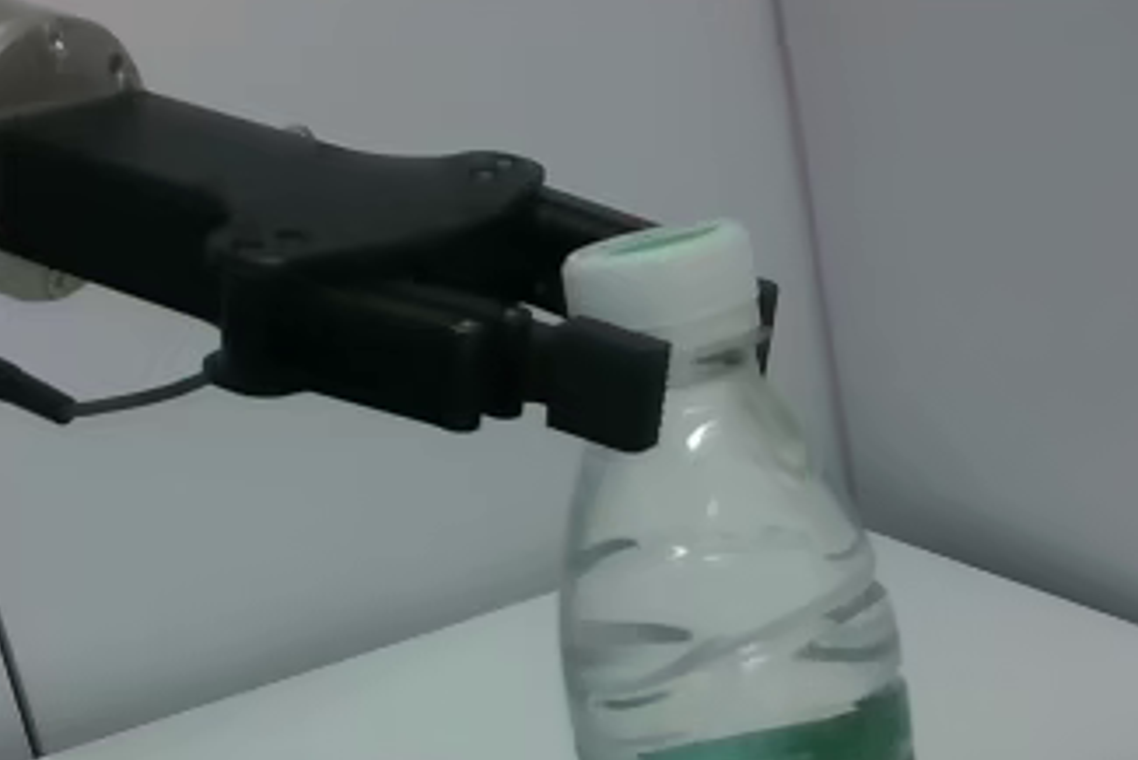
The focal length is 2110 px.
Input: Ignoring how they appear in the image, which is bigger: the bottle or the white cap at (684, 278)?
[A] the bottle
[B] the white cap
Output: A
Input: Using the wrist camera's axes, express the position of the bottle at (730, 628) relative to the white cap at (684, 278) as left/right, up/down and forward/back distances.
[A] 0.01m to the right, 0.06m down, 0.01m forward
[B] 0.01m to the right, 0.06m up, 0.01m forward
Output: A
